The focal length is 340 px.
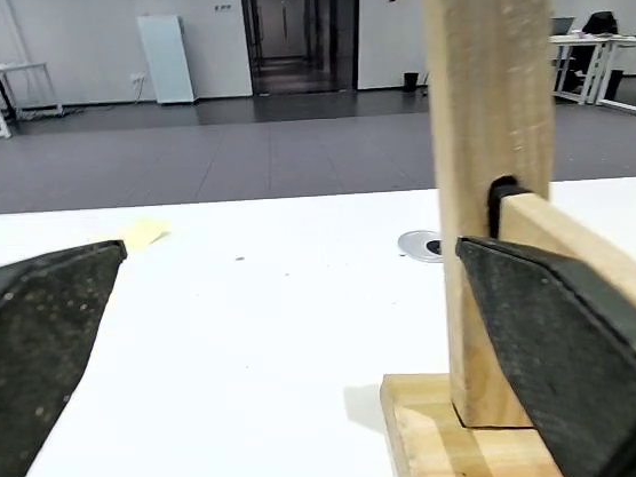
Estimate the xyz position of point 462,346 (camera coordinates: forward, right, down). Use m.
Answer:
(0.153, 0.063, 0.047)

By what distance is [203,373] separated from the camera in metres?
0.224

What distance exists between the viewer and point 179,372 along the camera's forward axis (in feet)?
0.737

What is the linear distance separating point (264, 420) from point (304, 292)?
0.375 ft

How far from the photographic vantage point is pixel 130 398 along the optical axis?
0.208 m

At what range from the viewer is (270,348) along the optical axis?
24.2cm

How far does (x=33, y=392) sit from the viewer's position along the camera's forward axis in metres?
0.061

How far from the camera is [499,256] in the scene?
8.0cm

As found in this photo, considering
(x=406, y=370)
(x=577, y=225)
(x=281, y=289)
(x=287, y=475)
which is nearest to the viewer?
(x=577, y=225)

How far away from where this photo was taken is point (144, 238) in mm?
372

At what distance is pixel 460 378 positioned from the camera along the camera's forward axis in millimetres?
167

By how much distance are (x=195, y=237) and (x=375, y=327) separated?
0.224m

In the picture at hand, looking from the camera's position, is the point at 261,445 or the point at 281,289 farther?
the point at 281,289

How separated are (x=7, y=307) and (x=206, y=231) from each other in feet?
1.117

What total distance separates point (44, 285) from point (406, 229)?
0.353 m

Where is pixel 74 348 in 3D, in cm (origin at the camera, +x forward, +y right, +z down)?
(7.5, -5.3, 2.4)

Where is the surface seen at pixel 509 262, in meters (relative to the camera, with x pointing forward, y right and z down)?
(0.075, 0.041, 0.005)

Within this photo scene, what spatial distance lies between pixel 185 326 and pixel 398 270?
18.7cm

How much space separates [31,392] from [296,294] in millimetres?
235

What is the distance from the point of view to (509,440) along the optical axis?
6.66 inches

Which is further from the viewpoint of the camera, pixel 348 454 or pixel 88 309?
pixel 348 454

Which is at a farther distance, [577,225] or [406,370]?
[406,370]

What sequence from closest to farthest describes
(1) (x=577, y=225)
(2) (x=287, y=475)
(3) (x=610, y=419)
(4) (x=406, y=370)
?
(3) (x=610, y=419) → (1) (x=577, y=225) → (2) (x=287, y=475) → (4) (x=406, y=370)
